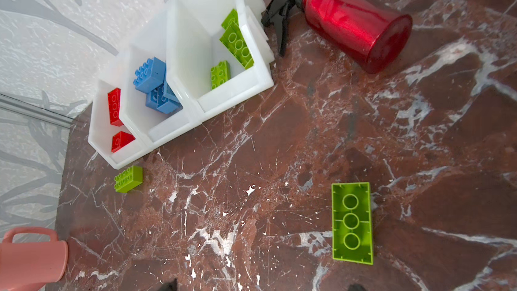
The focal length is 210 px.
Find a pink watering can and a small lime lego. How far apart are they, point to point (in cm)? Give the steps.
Pink watering can: at (23, 259), depth ≈ 46.5 cm
Small lime lego: at (127, 178), depth ≈ 40.0 cm
Difference in the image plane ≈ 32.6 cm
Depth difference = 46.5 - 40.0 = 6.5 cm
Distance = sqrt(difference in the image plane^2 + depth difference^2) = sqrt(32.6^2 + 6.5^2) = 33.2 cm
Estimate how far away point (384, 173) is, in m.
0.20
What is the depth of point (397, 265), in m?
0.18
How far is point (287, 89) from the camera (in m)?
0.27
